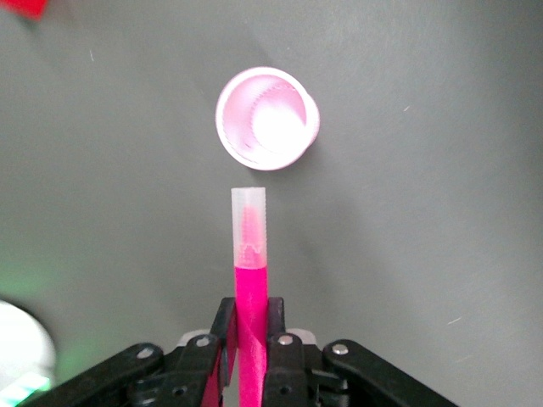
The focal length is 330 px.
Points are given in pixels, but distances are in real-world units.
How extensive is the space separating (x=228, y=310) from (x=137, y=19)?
1.315 ft

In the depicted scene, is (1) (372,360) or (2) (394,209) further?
(2) (394,209)

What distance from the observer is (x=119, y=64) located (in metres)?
0.42

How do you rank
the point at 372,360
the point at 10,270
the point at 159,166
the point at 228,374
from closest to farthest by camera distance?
the point at 372,360 → the point at 228,374 → the point at 159,166 → the point at 10,270

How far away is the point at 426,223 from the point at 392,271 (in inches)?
2.85

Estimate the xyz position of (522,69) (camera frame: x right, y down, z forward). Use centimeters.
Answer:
(24.9, -13.8, 32.7)

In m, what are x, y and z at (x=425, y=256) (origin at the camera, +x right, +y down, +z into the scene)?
(0.181, 0.059, 0.392)

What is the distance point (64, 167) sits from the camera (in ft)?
1.55

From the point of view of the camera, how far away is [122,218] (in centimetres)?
47.4

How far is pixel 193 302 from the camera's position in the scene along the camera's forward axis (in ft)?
1.58

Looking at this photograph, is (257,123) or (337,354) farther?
(257,123)

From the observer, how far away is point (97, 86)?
1.413ft

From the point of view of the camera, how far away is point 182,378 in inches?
3.63

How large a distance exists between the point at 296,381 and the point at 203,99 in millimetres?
376

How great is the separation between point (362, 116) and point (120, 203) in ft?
1.14

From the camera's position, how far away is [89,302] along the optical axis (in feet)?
1.73

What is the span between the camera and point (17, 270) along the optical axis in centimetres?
54.5
